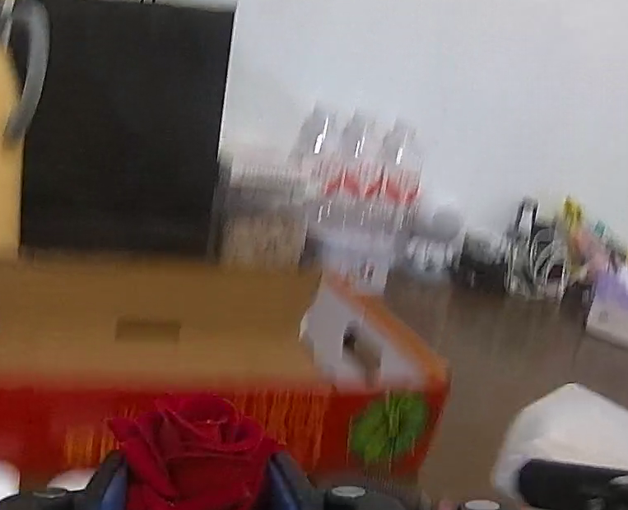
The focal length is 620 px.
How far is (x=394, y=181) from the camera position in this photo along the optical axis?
2.842 feet

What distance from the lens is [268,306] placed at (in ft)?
1.87

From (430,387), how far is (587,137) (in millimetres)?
855

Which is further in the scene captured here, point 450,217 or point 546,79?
point 546,79

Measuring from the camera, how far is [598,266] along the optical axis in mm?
986

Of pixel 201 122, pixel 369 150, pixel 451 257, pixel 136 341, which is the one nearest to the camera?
pixel 136 341

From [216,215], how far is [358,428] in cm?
43.0

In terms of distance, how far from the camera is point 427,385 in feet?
1.23

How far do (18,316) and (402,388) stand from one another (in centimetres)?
33.4

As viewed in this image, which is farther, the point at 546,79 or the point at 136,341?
the point at 546,79

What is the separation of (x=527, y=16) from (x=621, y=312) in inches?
19.42

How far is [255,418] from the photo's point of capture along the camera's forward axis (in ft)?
1.10

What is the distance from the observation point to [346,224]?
33.58 inches

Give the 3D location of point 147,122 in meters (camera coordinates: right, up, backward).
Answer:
(-0.182, 0.152, -0.664)

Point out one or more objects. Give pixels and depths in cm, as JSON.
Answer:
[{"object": "black paper bag", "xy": [123, 128], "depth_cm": 65.8}, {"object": "container", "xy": [593, 441], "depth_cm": 21.2}, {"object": "open red cardboard box", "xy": [75, 421], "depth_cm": 29.9}]

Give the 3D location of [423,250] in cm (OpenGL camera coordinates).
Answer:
(16.6, 0.9, -92.5)

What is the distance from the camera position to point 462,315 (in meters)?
0.77

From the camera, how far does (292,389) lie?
339mm
